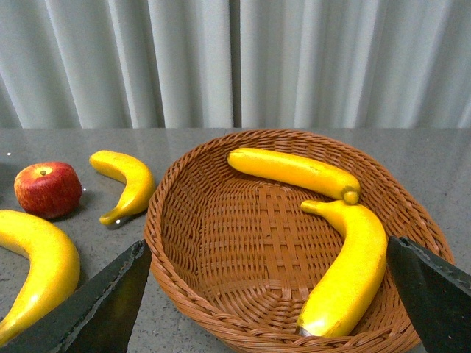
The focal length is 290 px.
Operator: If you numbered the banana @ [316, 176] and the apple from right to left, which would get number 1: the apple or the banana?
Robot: the banana
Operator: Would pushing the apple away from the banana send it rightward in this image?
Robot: no
